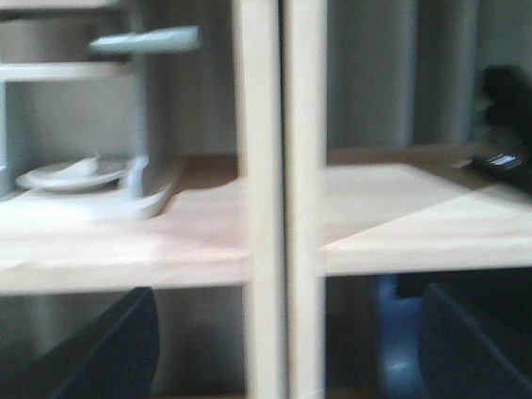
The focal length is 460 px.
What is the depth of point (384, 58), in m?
0.61
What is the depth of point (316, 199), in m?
0.26
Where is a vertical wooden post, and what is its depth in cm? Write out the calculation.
Position in the image: (280, 222)
Edges: (246, 221), (283, 220)
Span in the image = √((283 - 246)² + (221 - 220)²) = 37 px
Physical span ≈ 2.1 cm
Depth = focal length × physical span / span in the image = 460 × 2.1 / 37 = 26.1 cm
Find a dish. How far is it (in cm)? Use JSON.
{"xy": [74, 175], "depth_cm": 42.0}
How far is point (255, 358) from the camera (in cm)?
28.3
